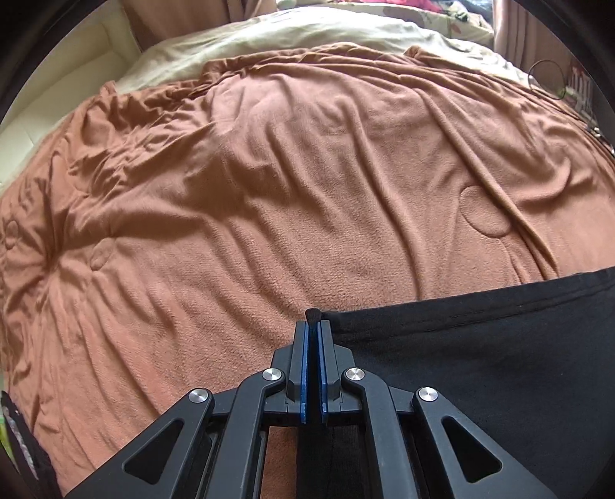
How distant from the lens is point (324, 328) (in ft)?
0.342

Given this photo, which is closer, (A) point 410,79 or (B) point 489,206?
(B) point 489,206

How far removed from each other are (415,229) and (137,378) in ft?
0.694

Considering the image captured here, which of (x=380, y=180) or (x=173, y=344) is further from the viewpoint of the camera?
(x=380, y=180)

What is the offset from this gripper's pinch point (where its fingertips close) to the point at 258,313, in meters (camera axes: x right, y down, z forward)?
(-0.029, -0.008, 0.001)

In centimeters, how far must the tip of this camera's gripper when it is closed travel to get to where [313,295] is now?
1.9

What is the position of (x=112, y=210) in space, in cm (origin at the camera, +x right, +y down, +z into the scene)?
(-23.2, -6.6, 20.2)

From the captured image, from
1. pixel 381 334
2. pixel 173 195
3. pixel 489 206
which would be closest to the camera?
pixel 381 334

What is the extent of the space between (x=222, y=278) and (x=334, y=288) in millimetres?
72

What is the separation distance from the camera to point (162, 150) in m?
0.208

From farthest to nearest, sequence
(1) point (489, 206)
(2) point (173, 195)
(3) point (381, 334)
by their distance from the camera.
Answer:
1. (2) point (173, 195)
2. (1) point (489, 206)
3. (3) point (381, 334)

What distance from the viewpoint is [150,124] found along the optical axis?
0.302 m

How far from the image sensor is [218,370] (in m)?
0.118

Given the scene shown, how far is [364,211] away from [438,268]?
6.2cm

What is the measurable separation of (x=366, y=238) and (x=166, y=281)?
0.146m

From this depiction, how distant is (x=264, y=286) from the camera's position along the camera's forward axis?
0.461ft

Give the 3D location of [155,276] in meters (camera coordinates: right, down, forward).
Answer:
(-0.121, 0.008, 0.158)

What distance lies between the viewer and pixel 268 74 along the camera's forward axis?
29.5cm

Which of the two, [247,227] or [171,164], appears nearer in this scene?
[247,227]

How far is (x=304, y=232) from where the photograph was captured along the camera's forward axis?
0.512 feet

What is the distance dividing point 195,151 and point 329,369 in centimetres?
22.7

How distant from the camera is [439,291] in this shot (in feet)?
0.402

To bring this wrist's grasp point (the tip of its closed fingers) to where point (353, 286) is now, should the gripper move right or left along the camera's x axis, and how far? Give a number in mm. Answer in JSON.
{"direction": "right", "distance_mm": 25}

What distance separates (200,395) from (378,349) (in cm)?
8.3

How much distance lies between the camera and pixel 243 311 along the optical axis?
134 millimetres

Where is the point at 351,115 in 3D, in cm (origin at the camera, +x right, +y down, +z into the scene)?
(4.0, -14.3, 18.9)

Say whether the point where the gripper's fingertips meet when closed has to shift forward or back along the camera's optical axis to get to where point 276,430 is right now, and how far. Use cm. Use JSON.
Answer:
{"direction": "back", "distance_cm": 3.1}
